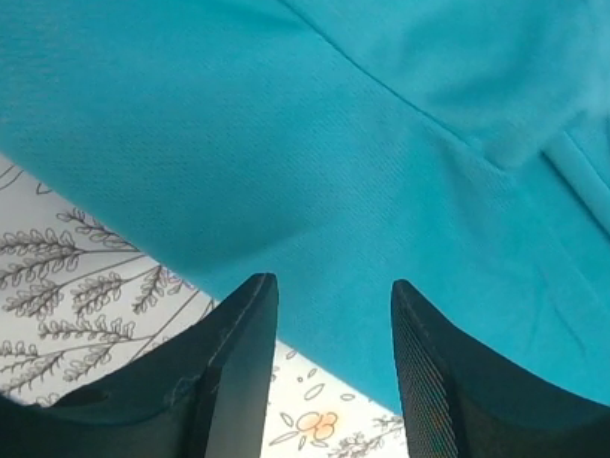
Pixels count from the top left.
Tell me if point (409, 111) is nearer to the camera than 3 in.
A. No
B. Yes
A
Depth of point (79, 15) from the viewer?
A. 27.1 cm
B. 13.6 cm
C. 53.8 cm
B
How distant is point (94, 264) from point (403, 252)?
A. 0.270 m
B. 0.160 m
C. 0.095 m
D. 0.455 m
C
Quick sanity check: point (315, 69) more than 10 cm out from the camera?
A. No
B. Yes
B
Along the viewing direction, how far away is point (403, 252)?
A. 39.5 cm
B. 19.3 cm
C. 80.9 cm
B
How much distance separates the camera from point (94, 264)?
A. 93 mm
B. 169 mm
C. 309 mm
B
